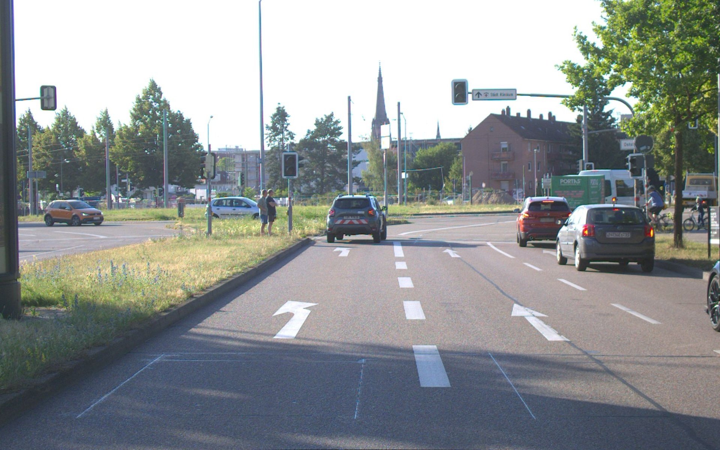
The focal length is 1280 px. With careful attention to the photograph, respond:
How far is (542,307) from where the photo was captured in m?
18.6

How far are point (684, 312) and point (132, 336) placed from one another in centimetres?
863

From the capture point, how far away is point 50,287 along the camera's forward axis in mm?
18400

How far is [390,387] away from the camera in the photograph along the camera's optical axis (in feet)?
35.0

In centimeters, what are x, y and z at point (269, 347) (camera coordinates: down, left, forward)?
(132, 93, 1351)

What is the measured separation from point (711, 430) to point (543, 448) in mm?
1418

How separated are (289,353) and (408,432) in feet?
14.8

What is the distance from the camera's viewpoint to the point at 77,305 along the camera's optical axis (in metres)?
13.9

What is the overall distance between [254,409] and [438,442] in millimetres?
1878

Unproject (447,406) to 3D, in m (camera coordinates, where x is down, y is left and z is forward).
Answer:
(1.42, -0.69, 9.87)

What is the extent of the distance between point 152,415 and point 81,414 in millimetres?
523

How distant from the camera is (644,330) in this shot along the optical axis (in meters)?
15.6

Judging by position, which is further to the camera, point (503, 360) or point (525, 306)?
point (525, 306)

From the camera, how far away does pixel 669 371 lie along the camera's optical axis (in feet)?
39.1

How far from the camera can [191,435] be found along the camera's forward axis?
28.0ft

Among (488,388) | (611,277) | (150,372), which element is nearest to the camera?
(488,388)

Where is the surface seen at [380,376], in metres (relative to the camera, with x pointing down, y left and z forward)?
(1.38, -0.20, 11.43)

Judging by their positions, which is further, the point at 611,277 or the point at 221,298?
the point at 611,277

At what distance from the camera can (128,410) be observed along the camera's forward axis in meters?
9.53

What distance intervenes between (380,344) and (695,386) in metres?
3.96

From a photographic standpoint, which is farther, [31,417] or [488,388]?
[488,388]

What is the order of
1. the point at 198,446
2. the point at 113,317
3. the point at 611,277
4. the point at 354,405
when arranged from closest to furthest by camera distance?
the point at 198,446 → the point at 354,405 → the point at 113,317 → the point at 611,277

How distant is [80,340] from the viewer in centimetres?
1173
